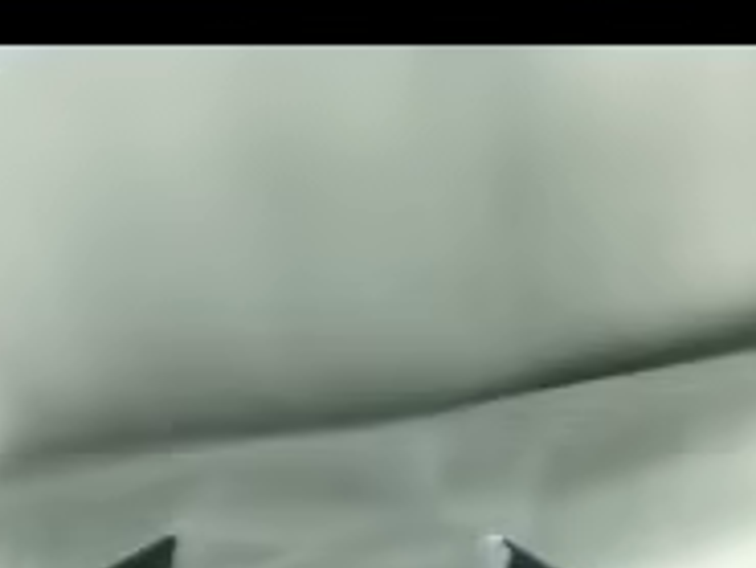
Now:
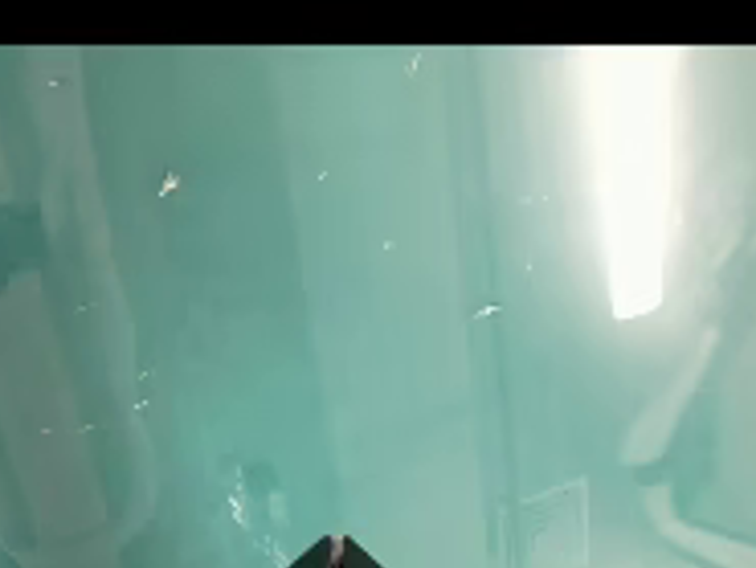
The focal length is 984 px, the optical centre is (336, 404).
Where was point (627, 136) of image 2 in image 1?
out of view
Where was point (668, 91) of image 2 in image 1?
out of view
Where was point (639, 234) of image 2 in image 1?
out of view
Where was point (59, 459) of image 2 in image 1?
out of view
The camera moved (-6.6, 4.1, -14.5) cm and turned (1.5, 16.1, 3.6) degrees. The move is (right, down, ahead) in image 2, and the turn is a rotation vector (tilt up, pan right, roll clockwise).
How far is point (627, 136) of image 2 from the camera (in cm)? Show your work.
Same point in image 1: out of view, so can't triangulate
Depth by eye ≈ 39.1 cm
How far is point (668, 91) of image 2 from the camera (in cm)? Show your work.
Same point in image 1: out of view, so can't triangulate
Depth by eye ≈ 39.2 cm
